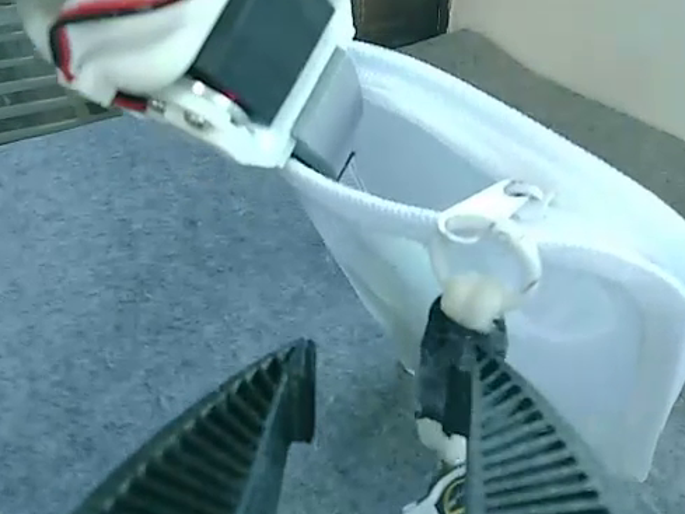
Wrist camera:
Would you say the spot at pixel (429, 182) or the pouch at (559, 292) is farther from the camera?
The spot at pixel (429, 182).
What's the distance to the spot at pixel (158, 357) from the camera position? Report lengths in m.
Around 0.353 meters.
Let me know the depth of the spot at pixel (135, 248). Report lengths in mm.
Around 434 millimeters.
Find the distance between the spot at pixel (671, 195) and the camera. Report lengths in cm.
Around 46.0 centimeters.
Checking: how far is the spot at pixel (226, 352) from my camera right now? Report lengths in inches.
Around 13.9 inches.
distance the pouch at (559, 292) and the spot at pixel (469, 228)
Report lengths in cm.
Around 3.3 centimeters.
